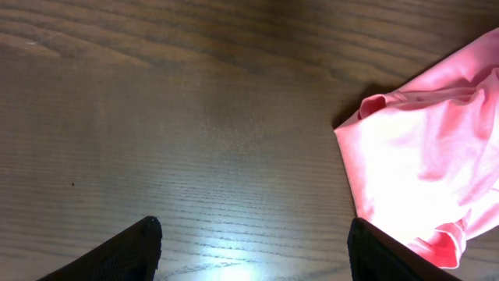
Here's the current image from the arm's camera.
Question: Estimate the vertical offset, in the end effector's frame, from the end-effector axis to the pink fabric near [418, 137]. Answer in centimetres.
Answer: 2.5 down

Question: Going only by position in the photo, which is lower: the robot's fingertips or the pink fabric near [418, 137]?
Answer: the robot's fingertips

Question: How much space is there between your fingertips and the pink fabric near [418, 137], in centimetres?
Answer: 20.6

